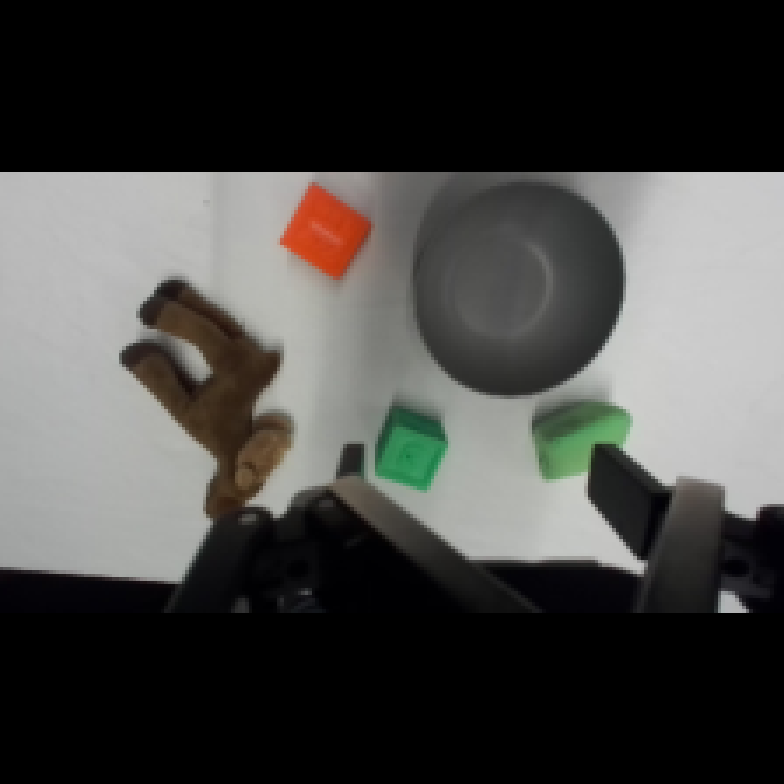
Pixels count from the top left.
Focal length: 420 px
If every pixel's y were replaced by height minus y, which side would the grey bowl near [519, 281] land on, right or left? Answer in JSON.
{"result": "right"}
Tearing strips off a print of this image starting at its top, which of the green cube near [411, 446] or the red cube near [327, 229] is torn away first? Answer in JSON.
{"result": "the red cube"}
Taking the top-left corner as the origin, which would have the maximum y pixel coordinate, the green cube near [411, 446] or the red cube near [327, 229]? Answer in JSON.
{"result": "the green cube"}
